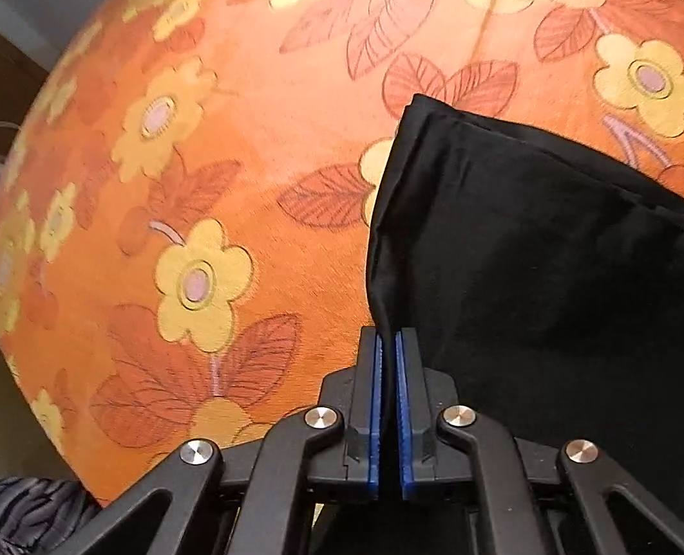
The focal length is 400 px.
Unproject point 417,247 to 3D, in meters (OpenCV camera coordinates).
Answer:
(0.028, -0.011, 0.145)

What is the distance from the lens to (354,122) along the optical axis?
193 mm

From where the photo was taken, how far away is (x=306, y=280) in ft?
0.596

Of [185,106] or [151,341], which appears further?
[185,106]

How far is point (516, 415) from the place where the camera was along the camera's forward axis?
12.7 cm

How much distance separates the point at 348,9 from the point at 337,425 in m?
0.247

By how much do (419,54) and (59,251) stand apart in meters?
0.309

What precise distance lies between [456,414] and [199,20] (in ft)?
1.166

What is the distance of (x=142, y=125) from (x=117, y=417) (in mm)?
209

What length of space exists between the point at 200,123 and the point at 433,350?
202mm

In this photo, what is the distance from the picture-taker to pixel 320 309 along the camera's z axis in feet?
0.577

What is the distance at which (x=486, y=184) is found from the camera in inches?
5.51

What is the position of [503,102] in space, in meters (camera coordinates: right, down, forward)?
(0.078, -0.084, 0.167)

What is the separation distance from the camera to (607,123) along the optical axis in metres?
0.147

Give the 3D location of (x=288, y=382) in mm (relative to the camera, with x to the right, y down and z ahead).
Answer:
(-24, 48, 174)

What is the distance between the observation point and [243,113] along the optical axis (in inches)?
8.74

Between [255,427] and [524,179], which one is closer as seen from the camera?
[524,179]

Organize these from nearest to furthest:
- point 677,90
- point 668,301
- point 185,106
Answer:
1. point 668,301
2. point 677,90
3. point 185,106

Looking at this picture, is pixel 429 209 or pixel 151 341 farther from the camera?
pixel 151 341

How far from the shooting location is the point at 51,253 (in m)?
0.276

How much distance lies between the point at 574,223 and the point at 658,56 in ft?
0.446

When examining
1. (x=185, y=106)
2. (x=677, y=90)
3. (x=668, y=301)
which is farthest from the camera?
(x=185, y=106)

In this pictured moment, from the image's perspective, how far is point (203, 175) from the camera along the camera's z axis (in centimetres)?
22.1
